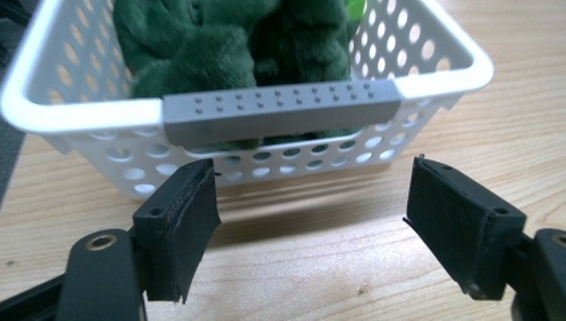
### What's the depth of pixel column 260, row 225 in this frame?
about 15.0 centimetres

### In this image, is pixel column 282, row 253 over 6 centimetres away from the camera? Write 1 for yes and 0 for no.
1

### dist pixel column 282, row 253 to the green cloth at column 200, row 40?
about 10.1 centimetres

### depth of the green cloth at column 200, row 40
about 10.3 centimetres

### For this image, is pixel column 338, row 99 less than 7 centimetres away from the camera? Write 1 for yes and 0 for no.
0

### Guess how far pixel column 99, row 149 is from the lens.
about 10.5 centimetres

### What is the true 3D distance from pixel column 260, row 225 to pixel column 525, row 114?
about 21.0 centimetres

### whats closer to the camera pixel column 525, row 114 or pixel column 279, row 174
pixel column 279, row 174

